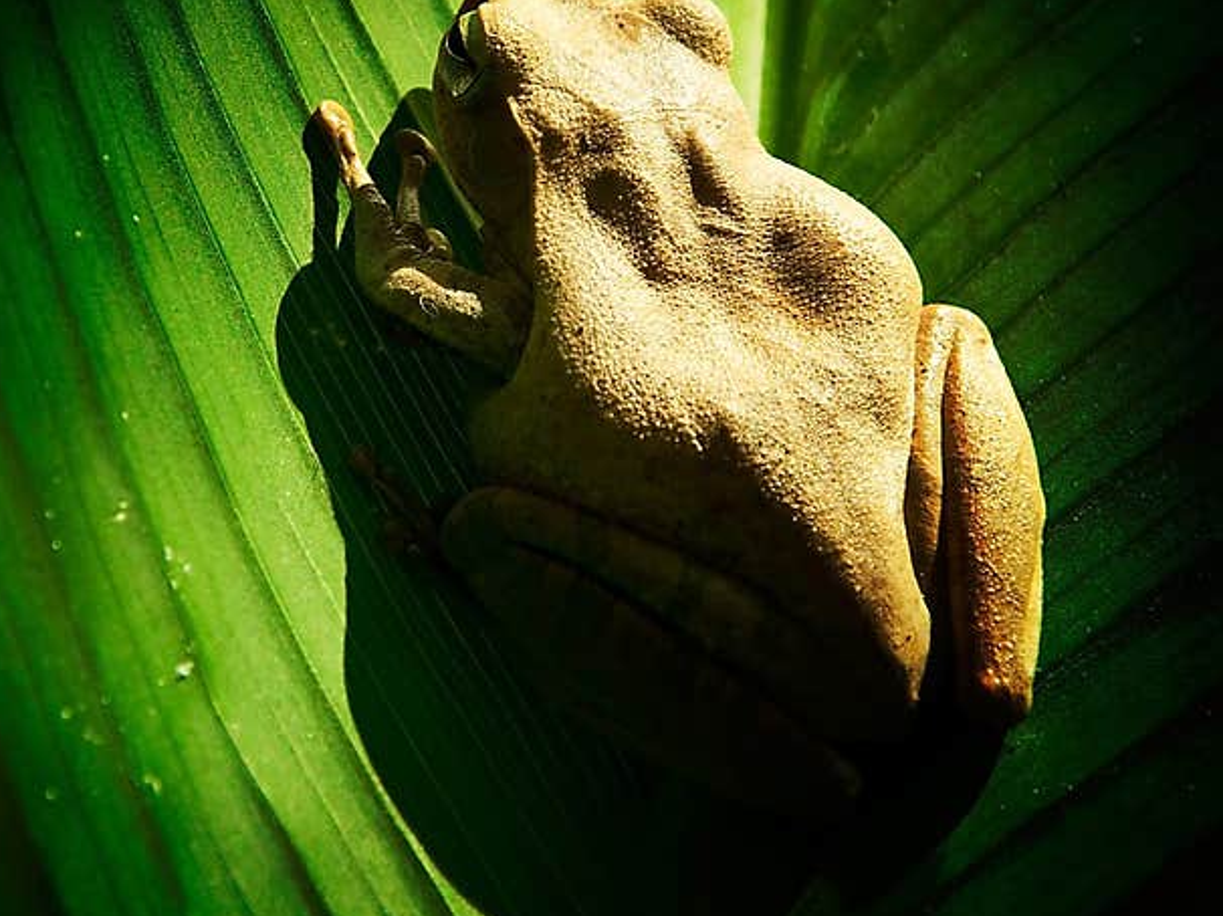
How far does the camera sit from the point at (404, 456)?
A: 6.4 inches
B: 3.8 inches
B
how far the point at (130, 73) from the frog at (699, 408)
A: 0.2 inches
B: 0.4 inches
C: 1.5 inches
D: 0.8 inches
C
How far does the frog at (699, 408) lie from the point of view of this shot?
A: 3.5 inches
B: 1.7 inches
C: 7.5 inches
A
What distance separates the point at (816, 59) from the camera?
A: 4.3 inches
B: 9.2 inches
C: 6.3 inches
A
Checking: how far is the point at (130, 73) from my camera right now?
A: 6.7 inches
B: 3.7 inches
B
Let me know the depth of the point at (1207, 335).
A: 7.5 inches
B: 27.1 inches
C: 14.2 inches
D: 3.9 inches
D
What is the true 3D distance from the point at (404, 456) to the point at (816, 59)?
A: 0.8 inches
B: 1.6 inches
B
